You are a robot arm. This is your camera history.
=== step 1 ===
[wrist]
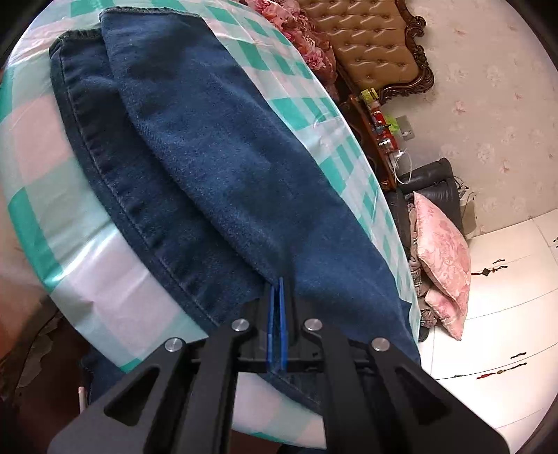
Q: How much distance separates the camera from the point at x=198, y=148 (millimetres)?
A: 126 millimetres.
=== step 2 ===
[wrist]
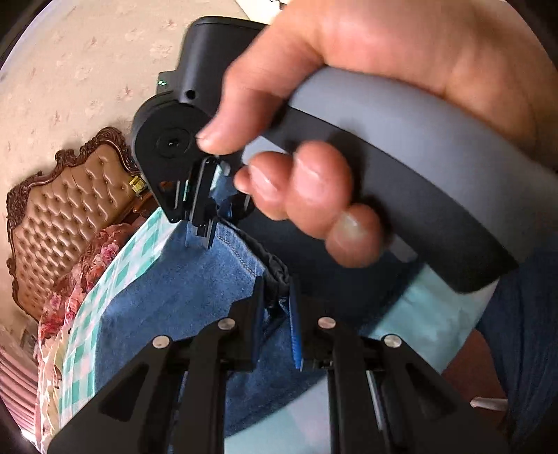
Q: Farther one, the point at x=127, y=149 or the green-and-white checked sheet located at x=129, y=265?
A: The point at x=127, y=149.
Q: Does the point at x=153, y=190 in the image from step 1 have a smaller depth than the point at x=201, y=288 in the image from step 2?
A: Yes.
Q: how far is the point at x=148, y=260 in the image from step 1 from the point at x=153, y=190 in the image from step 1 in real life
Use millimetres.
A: 41 millimetres.
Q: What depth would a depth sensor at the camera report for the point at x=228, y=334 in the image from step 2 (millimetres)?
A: 74 millimetres.
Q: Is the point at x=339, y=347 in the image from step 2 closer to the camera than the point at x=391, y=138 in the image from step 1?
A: Yes.
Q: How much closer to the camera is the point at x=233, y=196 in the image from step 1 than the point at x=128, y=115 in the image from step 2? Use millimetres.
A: 940 millimetres.
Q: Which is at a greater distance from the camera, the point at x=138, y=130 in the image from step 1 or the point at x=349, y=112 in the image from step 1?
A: The point at x=349, y=112 in the image from step 1.
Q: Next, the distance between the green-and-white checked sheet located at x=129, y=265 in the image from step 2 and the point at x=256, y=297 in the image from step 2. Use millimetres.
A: 416 millimetres.
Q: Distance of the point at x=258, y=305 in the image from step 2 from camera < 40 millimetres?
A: No.
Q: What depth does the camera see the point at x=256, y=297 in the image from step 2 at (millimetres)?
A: 102 millimetres.
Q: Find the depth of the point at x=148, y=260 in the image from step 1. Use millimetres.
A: 103 millimetres.
